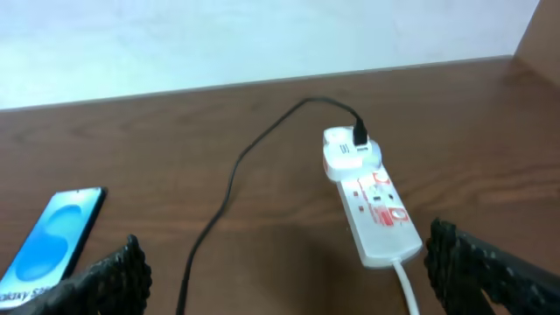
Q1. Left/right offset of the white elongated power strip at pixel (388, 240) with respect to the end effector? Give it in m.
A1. Right: 0.115 m

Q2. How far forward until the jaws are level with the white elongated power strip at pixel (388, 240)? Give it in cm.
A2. 16.3 cm

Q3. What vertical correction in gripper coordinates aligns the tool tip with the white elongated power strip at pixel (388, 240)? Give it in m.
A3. Down: 0.133 m

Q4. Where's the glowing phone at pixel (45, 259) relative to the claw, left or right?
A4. Left

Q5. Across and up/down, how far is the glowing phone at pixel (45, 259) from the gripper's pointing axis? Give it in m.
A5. Left: 0.270 m; down: 0.174 m

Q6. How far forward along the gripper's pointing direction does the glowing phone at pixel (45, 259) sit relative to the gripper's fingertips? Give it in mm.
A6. 174 mm

